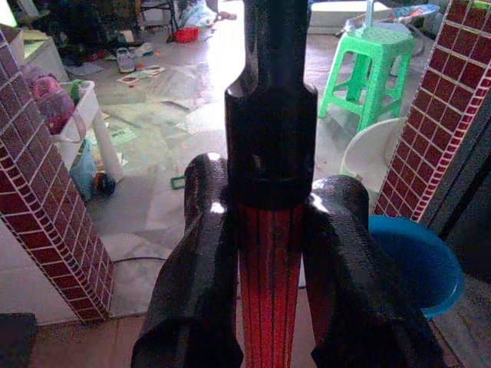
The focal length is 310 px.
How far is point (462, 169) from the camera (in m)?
0.739
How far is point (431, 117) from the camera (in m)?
0.728
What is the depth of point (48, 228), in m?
0.593
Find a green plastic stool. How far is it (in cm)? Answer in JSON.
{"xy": [376, 46], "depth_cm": 127.3}
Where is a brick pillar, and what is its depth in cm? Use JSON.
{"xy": [454, 87], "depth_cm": 66.1}
